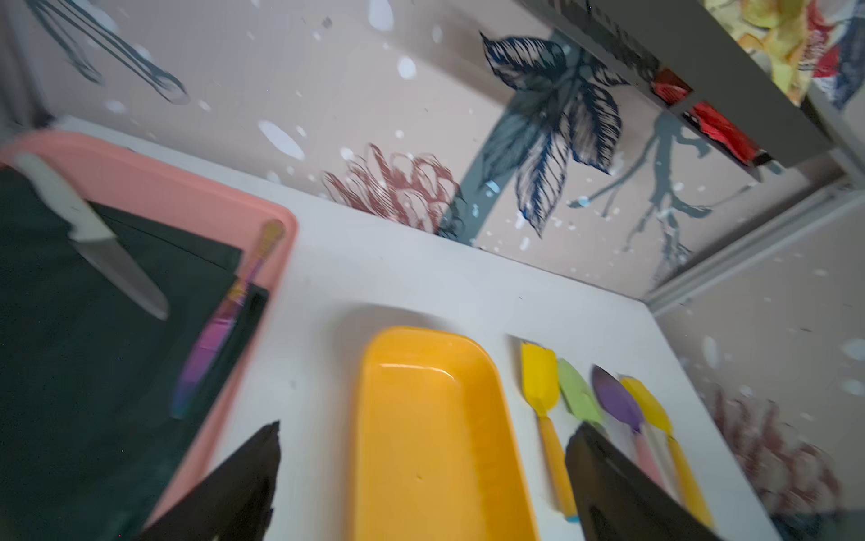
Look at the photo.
Tell me the end-effector-frame translation to the wooden handle at x=554, y=451. (Unit: cm) Leave out the unit. Count right and up and forward as positive.
+15.6, -27.3, +17.3
